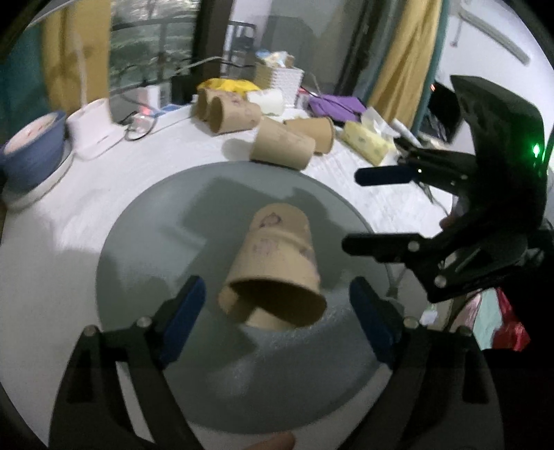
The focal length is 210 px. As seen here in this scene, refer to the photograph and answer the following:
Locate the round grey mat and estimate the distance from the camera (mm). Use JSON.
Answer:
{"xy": [155, 225], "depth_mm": 196}

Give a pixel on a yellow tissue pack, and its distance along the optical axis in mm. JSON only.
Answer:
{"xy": [366, 145], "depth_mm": 382}

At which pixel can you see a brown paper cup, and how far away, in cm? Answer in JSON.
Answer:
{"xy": [277, 262], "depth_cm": 11.7}

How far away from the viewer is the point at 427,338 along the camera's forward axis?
0.057 metres

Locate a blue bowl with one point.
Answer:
(33, 148)

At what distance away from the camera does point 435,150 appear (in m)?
0.156

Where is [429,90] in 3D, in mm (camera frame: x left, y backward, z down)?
(-833, -746, -725)

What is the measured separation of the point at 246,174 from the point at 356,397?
0.931ft

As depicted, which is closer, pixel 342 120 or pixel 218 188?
pixel 218 188

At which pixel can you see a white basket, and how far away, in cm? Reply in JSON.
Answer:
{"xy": [280, 76], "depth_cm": 42.9}

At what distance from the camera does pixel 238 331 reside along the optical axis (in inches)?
5.84

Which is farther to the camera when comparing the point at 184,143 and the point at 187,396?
the point at 184,143

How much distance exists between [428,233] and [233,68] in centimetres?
63.6

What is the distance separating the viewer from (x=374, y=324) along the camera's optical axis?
79 millimetres

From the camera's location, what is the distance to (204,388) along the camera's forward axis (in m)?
0.111

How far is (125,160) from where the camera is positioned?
0.260 metres

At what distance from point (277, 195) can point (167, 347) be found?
22.1 centimetres

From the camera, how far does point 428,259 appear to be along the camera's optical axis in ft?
0.316

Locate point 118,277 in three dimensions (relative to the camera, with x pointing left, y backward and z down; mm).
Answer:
(140, -148, 47)

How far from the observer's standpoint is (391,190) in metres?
0.341

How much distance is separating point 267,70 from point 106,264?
1.691 ft

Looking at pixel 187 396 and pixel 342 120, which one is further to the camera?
pixel 342 120
